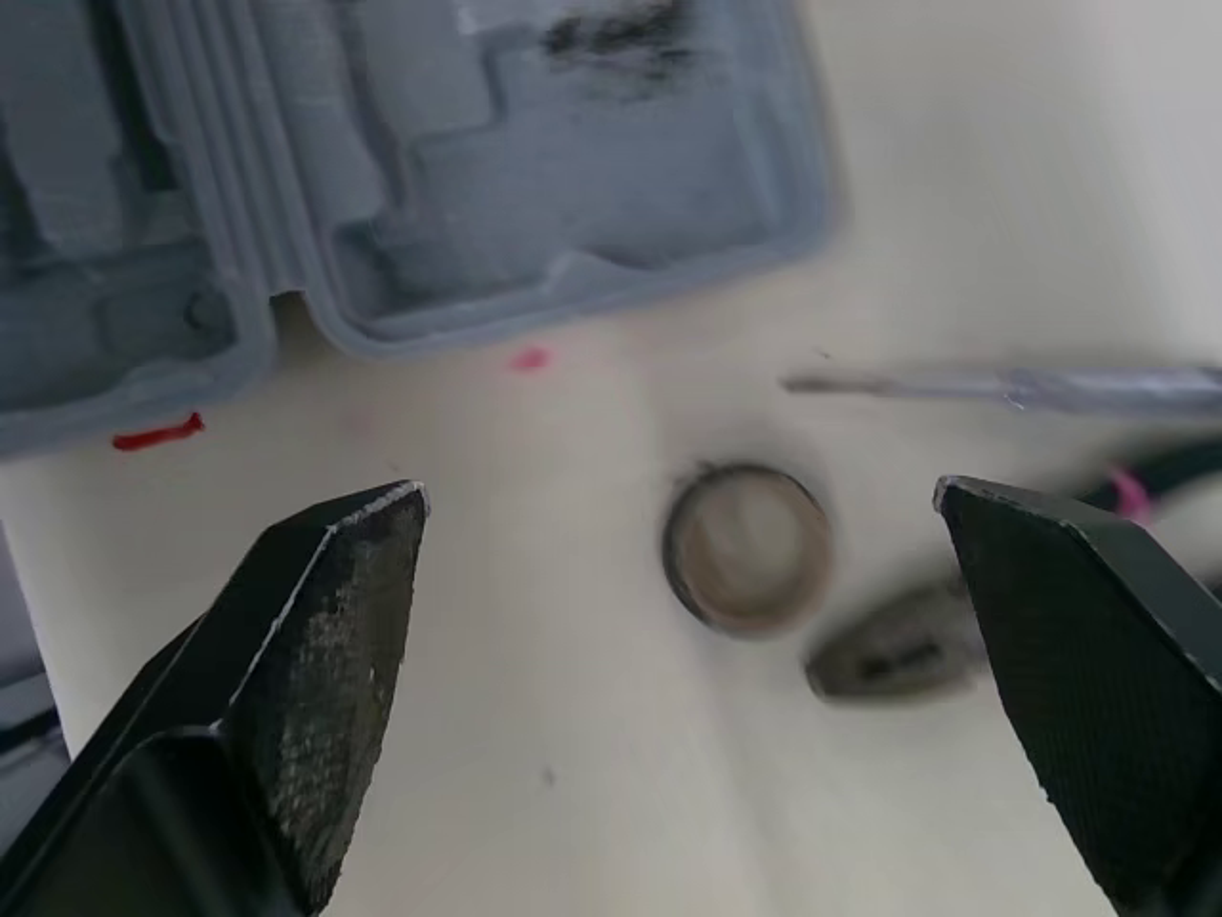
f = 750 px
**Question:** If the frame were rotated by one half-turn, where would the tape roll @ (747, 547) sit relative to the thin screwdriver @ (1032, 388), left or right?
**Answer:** right

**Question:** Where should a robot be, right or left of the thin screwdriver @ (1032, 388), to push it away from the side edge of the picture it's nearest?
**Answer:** right

